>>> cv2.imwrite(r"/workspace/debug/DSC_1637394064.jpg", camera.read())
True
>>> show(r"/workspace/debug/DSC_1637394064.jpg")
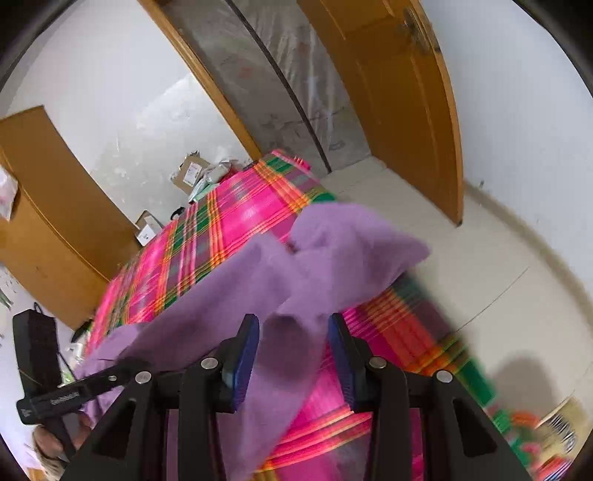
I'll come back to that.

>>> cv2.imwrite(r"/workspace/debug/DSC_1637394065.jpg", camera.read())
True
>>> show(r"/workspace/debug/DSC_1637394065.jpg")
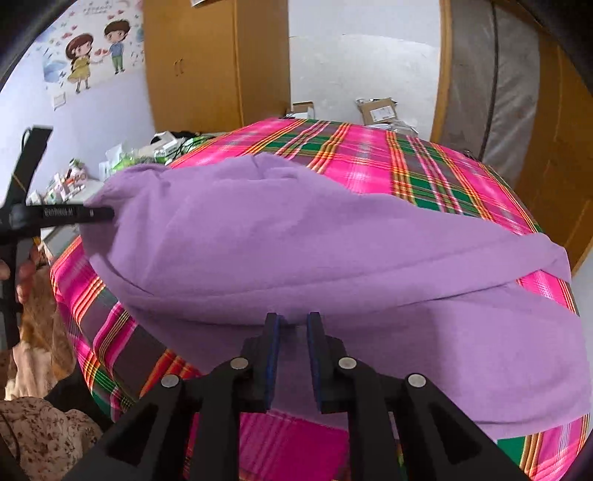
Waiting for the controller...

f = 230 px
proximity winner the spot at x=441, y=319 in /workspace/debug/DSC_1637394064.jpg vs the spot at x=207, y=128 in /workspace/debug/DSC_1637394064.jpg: the spot at x=441, y=319 in /workspace/debug/DSC_1637394064.jpg
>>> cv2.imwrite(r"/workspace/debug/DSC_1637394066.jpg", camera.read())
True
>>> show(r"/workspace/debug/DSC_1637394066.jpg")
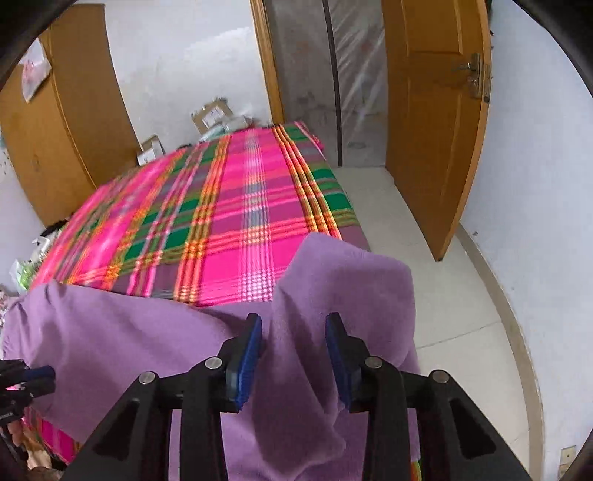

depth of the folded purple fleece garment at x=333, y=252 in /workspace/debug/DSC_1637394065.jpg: 160 mm
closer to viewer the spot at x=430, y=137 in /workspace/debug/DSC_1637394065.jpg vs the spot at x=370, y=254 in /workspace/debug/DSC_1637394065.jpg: the spot at x=370, y=254 in /workspace/debug/DSC_1637394065.jpg
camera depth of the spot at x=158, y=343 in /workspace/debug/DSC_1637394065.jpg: 132 mm
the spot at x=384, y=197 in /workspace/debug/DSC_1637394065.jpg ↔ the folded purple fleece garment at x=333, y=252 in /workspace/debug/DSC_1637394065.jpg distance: 79 mm
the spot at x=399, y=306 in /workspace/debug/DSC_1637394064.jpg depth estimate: 161 mm
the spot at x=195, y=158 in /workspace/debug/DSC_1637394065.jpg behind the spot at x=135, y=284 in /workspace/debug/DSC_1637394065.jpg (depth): 241 mm
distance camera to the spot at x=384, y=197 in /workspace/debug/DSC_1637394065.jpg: 188 mm
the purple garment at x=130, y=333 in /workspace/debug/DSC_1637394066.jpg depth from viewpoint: 157 mm
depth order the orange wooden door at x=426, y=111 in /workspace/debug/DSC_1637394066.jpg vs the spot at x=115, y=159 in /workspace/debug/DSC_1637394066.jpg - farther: the spot at x=115, y=159 in /workspace/debug/DSC_1637394066.jpg
